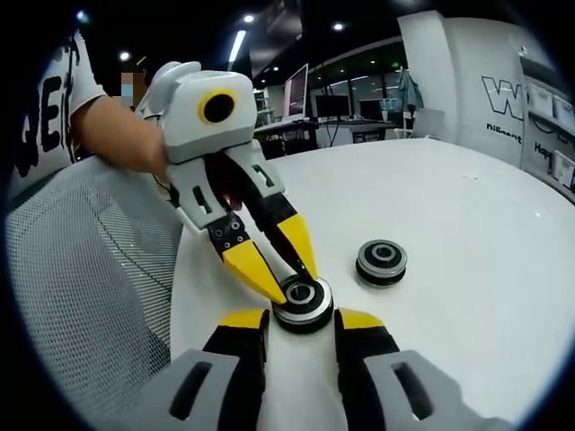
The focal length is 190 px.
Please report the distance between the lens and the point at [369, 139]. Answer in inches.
80.8 inches.

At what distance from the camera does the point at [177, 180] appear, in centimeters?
12.0 centimeters.

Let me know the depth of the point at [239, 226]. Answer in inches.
4.7 inches.

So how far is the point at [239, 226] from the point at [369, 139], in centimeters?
236.9 centimeters.

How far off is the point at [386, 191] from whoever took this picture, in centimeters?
28.4 centimeters.

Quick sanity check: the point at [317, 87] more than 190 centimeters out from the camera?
Yes.

